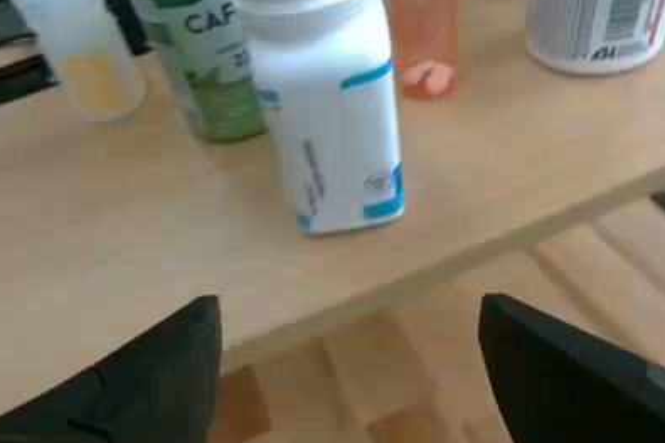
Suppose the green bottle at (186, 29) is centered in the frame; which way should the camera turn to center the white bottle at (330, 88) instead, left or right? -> right
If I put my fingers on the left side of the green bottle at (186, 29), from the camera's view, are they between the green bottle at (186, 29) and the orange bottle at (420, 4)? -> no
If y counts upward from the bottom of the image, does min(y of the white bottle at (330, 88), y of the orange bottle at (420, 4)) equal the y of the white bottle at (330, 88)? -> yes
